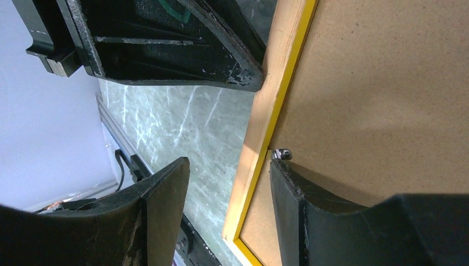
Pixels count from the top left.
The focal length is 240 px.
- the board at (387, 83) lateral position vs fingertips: Right by 6.4 centimetres.
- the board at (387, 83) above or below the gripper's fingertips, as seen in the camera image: Above.
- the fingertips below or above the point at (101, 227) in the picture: Above.
